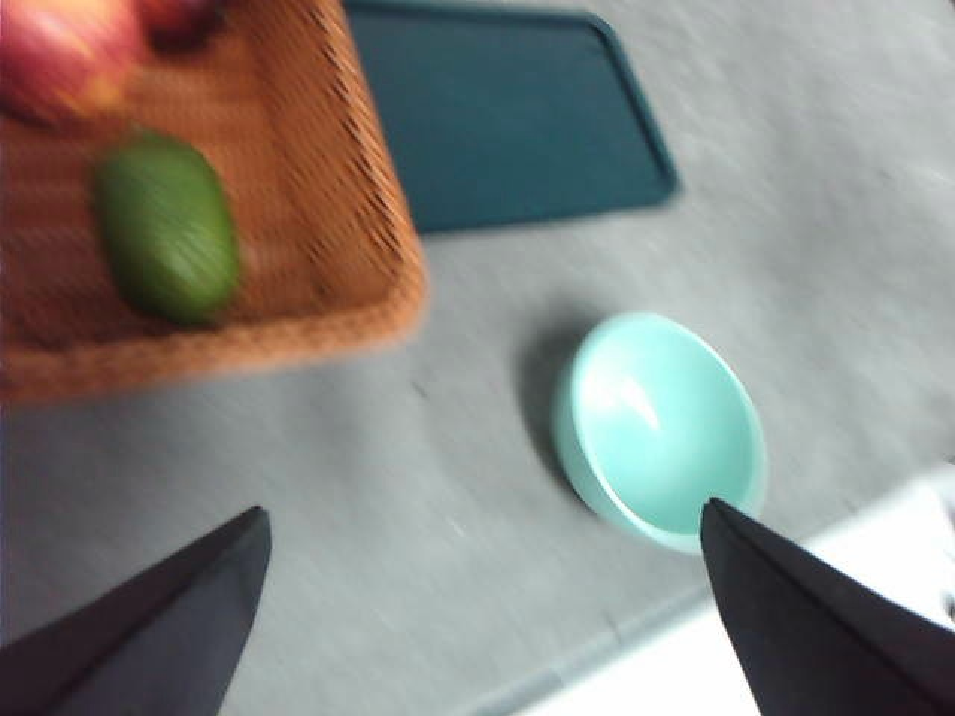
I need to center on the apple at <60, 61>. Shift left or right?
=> The apple at <60, 61>? left.
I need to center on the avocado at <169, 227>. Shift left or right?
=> The avocado at <169, 227>? left.
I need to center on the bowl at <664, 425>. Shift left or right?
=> The bowl at <664, 425>? right.
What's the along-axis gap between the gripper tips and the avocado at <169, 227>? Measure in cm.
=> Estimated 16.0 centimeters.
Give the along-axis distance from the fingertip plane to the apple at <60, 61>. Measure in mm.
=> Approx. 185 millimeters.
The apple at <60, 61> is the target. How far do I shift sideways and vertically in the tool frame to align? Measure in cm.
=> Move the gripper 16.9 centimeters left and 8.7 centimeters up.
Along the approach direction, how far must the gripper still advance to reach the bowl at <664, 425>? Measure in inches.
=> The bowl at <664, 425>: 10.6 inches.
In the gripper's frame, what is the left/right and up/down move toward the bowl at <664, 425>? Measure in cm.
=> To line the gripper up with the bowl at <664, 425> in its own frame, it should move 10.7 centimeters right and 11.2 centimeters down.
